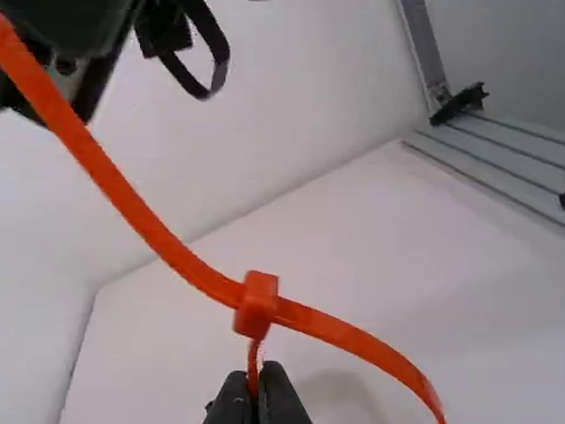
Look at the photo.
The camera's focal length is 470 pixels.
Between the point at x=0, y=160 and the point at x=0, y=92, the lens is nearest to the point at x=0, y=92.
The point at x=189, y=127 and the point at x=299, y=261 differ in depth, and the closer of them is the point at x=299, y=261.
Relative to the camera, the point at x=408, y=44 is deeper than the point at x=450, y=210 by twenty-one centimetres.
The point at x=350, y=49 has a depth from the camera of eighty-seven centimetres.
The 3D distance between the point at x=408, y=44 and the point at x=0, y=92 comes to eighty-five centimetres.
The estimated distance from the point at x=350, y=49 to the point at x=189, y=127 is thirty-three centimetres.
